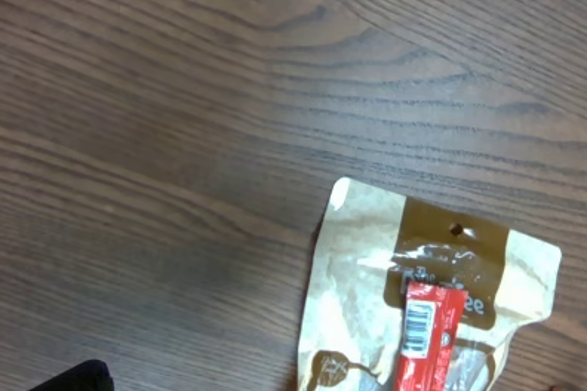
**Question:** Considering only the image, should the small barcode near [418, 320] be slid left or right to align with the gripper? Format: JSON
**Answer:** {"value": "left"}

**Question:** Would the fingertips overshoot the small barcode if the gripper advanced 200mm? Format: JSON
**Answer:** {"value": true}

